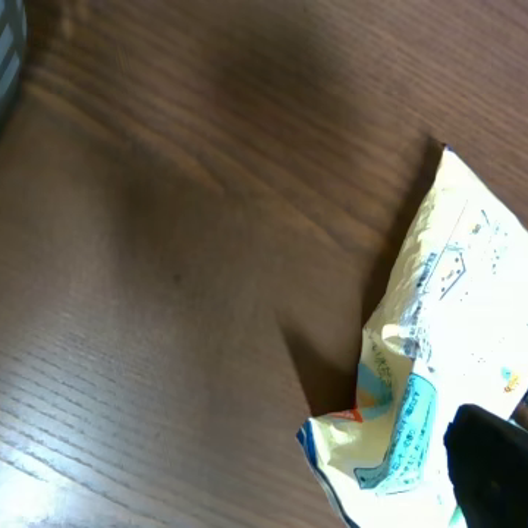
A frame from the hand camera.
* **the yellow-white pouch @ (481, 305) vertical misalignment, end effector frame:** 2.2 inches down
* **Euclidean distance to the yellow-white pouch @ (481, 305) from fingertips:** 8.3 inches
